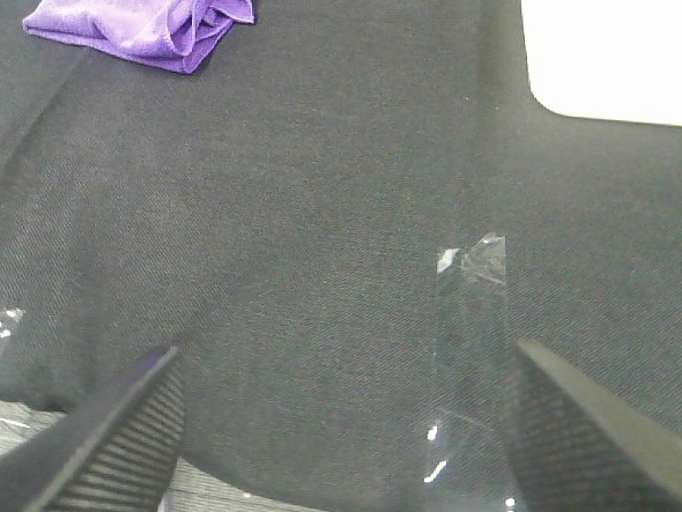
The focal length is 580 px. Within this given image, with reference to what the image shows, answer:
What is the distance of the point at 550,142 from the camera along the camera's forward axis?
438 millimetres

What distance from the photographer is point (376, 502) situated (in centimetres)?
30.8

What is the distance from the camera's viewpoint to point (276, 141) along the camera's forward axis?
0.44m

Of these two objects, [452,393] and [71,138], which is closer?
[452,393]

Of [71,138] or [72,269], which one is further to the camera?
[71,138]

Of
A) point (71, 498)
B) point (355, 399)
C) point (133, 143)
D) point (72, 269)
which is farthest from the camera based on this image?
point (133, 143)

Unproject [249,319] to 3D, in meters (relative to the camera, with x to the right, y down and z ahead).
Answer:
(-0.057, 0.039, 0.360)

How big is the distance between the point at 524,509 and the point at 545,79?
1.072 ft

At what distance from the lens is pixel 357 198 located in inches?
16.13

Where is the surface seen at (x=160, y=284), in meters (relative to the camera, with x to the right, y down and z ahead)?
(-0.116, 0.018, 0.374)

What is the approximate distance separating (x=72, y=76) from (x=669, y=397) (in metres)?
0.49

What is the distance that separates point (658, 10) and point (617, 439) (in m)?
0.56

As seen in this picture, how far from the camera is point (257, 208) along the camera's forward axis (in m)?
0.41

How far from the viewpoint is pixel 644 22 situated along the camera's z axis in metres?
0.51

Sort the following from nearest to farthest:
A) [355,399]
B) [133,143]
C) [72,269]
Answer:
[355,399]
[72,269]
[133,143]

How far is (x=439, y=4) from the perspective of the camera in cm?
52.6

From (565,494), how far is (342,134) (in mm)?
372

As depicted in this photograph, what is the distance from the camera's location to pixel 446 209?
1.328ft

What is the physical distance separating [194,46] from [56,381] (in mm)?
293

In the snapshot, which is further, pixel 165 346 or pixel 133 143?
pixel 133 143

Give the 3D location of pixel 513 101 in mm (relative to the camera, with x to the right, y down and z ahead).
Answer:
(138, -124, 461)

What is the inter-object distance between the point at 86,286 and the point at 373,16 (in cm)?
33.6

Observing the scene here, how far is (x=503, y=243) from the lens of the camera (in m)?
0.39
